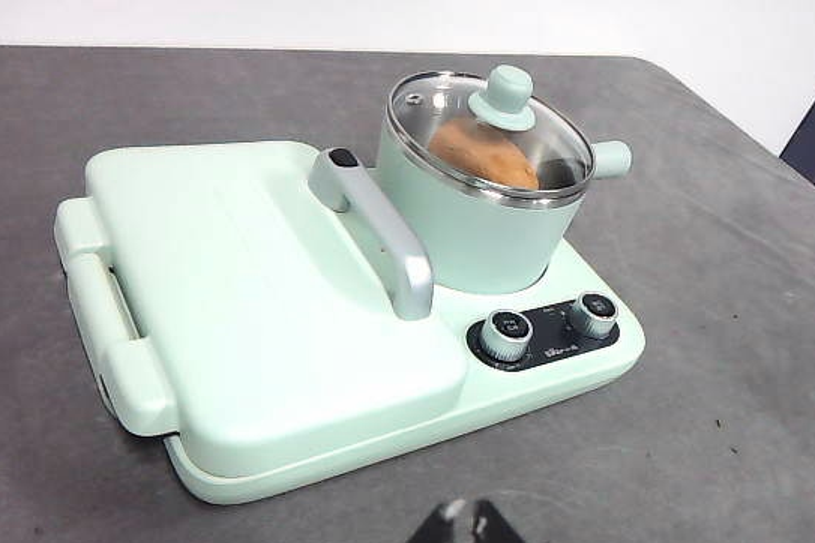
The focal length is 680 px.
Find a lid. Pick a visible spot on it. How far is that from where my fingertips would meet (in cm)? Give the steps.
Where the fingertips would meet: at (469, 524), depth ≈ 12.3 cm
Lid: at (485, 135), depth ≈ 47.3 cm
Forward = object depth − fingertip depth = 47.3 − 12.3 = 35.0 cm
Right of the fingertips ≈ 1.4 cm
Down from the fingertips ≈ -18.6 cm
Straight-line distance = √(forward² + right² + down²) = √(35.0² + 1.4² + (-18.6)²) = 39.7 cm
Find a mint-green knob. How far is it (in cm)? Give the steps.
Location: (502, 105)
Opposite edges: (502, 65), (502, 128)
Size in the image = 128 − 65 = 63 px
Actual size ≈ 4.4 cm
Distance = focal length × actual size / size in the image = 680 × 4.4 / 63 = 47.5 cm
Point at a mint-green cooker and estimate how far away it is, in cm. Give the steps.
Location: (491, 236)
Opposite edges: (389, 96), (560, 237)
Size in the image = √((560 − 389)² + (237 − 96)²) = 222 px
Actual size ≈ 15.6 cm
Distance = focal length × actual size / size in the image = 680 × 15.6 / 222 = 47.8 cm
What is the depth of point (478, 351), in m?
0.461
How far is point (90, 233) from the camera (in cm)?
40.4
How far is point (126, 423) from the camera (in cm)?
34.3
